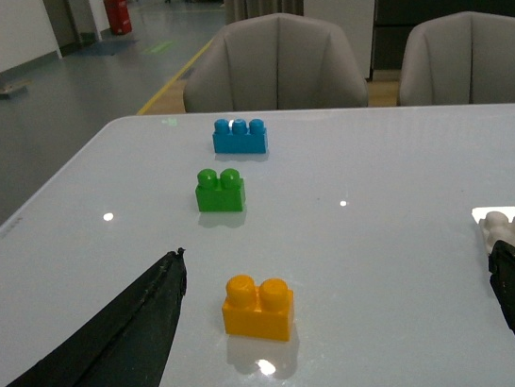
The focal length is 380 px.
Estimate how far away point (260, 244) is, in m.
0.487
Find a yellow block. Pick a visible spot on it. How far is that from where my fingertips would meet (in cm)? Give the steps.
Where the fingertips would meet: pixel (326, 245), depth ~ 10.2 cm
Yellow block: pixel (257, 311), depth ~ 35.0 cm
Ahead = object depth - fingertip depth = 35.0 - 10.2 = 24.8 cm
Right of the fingertips ~ -4.3 cm
Down from the fingertips ~ 11.5 cm
Total distance = sqrt(ahead**2 + right**2 + down**2) = sqrt(24.8**2 + (-4.3)**2 + 11.5**2) = 27.7 cm
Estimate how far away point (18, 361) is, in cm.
36.0
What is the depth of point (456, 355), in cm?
34.8
